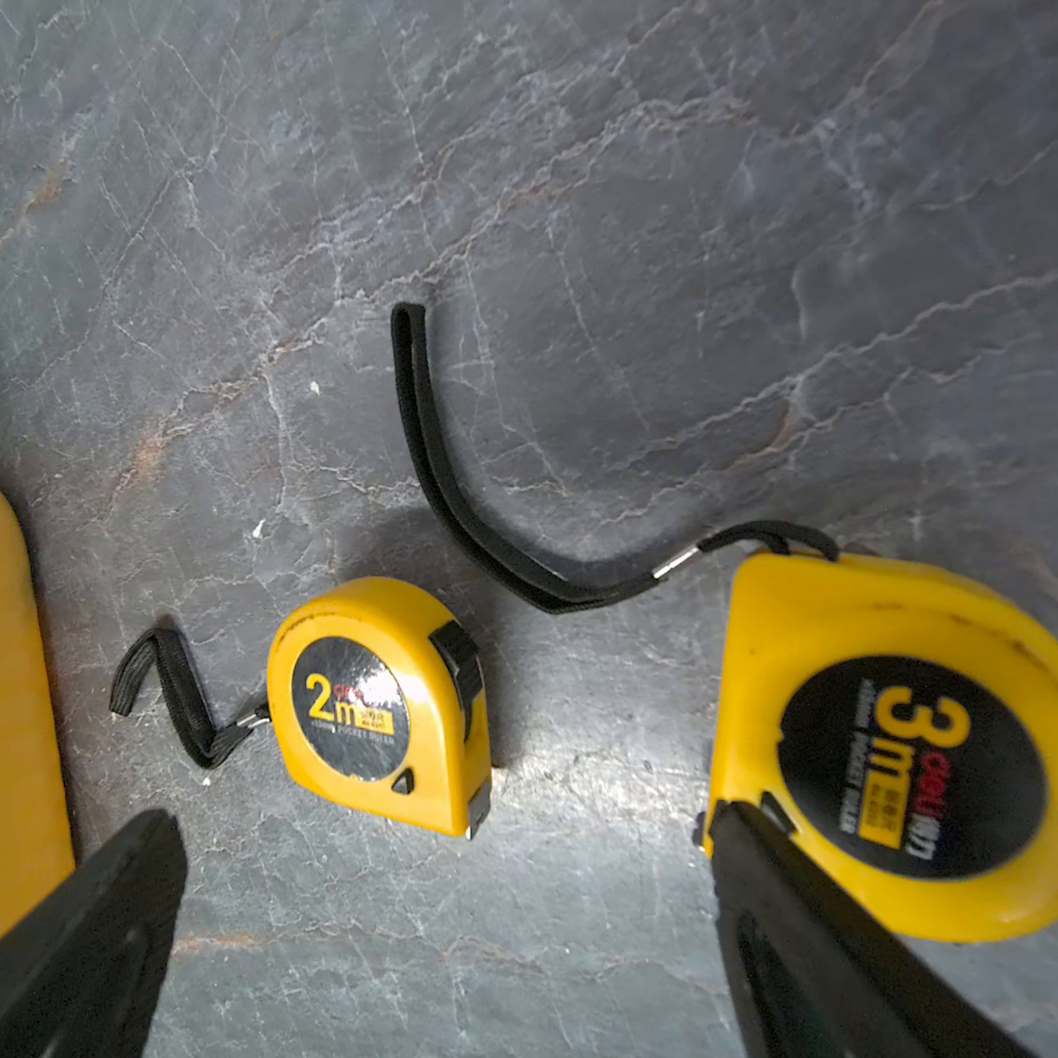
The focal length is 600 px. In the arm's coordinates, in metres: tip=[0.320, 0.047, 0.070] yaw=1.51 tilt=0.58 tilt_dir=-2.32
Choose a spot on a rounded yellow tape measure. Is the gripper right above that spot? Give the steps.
Rounded yellow tape measure: pixel (917, 731)
Where the gripper would land: (558, 703)
Gap right in the image ~ 0.066 m
Gap up in the image ~ 0.018 m (measured in the arm's xy plane; from this camera angle, the point appears below the landing spot)
Image right, in the arm's axes = (cos(yaw), sin(yaw)) = (cos(1.51), sin(1.51)) = (0.061, 0.998)
Image up, in the arm's axes = (-sin(yaw), cos(yaw)) = (-0.998, 0.061)
Move = gap right * image right + gap up * image up = 0.066 * (0.061, 0.998) + 0.018 * (-0.998, 0.061) = (-0.014, 0.067) m
New position = tip + move = (0.320, 0.047) + (-0.014, 0.067) = (0.306, 0.114) m
Length of the move = sqrt((-0.014)**2 + 0.067**2) = 0.068 m
Lined up (within 0.02 m)? 0.068 >= 0.02, so no
